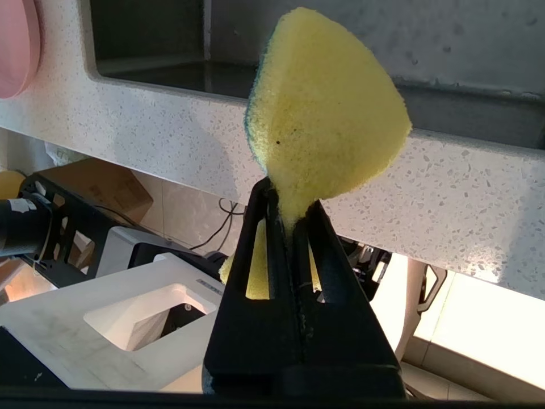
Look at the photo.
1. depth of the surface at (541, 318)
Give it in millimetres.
1103
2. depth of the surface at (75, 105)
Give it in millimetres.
447
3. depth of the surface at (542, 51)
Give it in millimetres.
390
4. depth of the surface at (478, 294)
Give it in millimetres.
1169
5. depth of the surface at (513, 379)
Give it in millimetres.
1174
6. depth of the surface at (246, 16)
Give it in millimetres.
543
